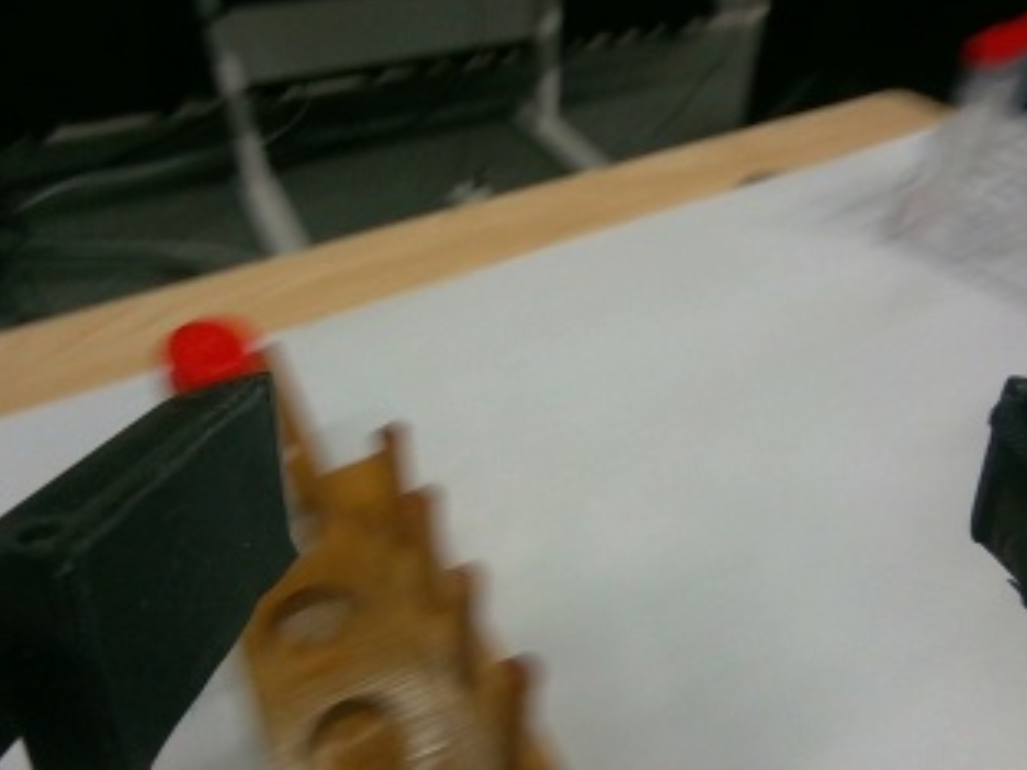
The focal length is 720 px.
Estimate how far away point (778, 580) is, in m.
0.277
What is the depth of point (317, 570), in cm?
24.8
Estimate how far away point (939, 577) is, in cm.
28.1
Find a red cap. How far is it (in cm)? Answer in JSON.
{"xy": [212, 353], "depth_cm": 16.2}
